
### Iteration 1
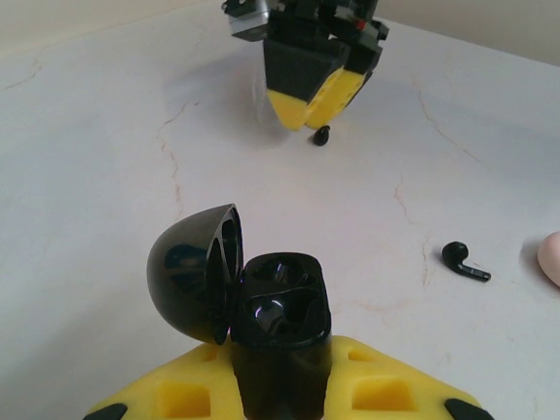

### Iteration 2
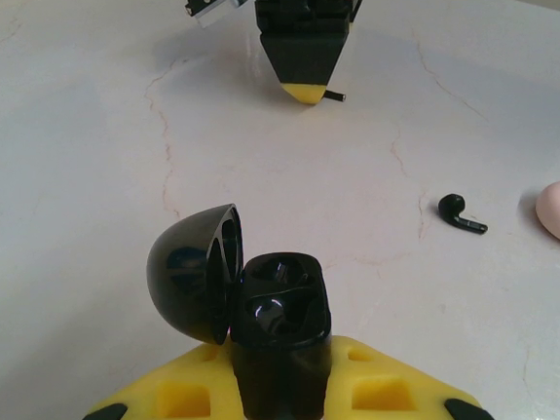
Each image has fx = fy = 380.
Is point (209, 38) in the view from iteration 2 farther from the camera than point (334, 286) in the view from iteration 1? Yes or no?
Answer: Yes.
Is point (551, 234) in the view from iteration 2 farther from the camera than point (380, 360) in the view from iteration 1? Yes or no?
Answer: Yes.
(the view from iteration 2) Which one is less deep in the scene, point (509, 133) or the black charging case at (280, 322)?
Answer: The black charging case at (280, 322).
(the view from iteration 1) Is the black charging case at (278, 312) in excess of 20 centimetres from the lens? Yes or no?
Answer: No.
